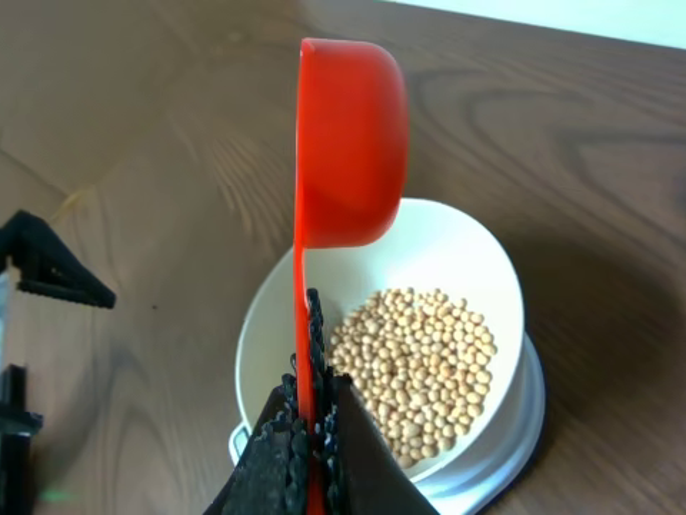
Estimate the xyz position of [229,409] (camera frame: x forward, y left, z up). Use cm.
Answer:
(39.7, 9.9, -13.3)

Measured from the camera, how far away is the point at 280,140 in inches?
23.28

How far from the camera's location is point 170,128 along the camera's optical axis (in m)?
0.799

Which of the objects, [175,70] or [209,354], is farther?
[175,70]

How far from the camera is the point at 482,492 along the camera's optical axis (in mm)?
256

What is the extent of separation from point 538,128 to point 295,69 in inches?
15.78

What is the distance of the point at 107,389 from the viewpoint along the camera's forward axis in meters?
0.500

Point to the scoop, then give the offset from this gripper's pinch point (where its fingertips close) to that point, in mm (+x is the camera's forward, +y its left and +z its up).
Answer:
(349, 140), offset (14, -10, 61)

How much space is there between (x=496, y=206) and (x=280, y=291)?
18.6 centimetres

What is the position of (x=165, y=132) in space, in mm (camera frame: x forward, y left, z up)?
(804, 319, 224)

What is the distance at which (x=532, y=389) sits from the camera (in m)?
0.269

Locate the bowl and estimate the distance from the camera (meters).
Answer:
(383, 356), 0.301 meters

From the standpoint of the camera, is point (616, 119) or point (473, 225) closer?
point (473, 225)

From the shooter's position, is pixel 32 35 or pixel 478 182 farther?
pixel 32 35

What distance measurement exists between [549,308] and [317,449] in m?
0.277

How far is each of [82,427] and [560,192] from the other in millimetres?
524

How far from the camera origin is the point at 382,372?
29.3cm

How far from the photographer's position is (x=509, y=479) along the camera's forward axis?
26.0 cm

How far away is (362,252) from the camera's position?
32.1 centimetres
